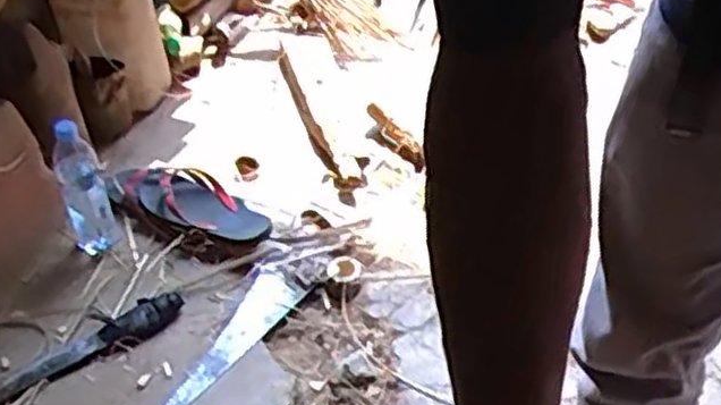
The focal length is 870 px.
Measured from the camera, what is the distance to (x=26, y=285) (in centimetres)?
135.1

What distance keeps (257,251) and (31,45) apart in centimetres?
50.2

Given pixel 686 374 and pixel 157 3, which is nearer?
pixel 686 374

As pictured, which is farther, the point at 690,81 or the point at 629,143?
the point at 629,143

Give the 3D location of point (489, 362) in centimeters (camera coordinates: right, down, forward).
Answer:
(6.5, 8.1, 44.0)

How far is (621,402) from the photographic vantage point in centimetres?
73.6

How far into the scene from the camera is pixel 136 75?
165.9cm

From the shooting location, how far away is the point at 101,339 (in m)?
1.261

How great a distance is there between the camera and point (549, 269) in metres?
0.433

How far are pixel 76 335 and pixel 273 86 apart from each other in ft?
2.269

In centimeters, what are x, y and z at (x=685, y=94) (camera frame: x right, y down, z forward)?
(20.7, -6.9, 55.8)

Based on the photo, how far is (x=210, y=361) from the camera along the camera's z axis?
1235mm

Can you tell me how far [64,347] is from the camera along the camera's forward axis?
1.260 metres

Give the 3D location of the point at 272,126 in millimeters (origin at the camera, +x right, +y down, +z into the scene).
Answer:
(-167, -144, 1645)

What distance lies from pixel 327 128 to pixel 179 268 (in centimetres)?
40.6

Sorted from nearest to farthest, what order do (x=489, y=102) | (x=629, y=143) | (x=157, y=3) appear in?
(x=489, y=102)
(x=629, y=143)
(x=157, y=3)

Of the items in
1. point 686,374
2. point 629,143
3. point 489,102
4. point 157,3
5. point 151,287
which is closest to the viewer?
point 489,102

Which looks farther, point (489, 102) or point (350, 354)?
point (350, 354)

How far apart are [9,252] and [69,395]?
0.924ft

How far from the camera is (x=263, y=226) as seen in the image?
1421 millimetres

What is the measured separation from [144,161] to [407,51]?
2.051 ft

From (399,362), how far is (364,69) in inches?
29.25

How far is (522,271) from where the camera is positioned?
0.434m
